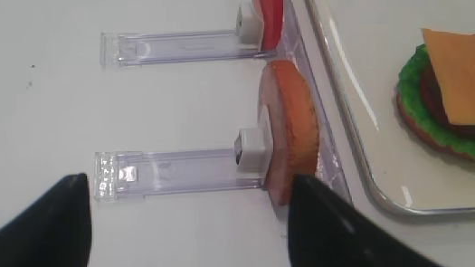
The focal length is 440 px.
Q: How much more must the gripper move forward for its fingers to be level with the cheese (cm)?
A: 22.2 centimeters
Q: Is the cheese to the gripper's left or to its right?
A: right
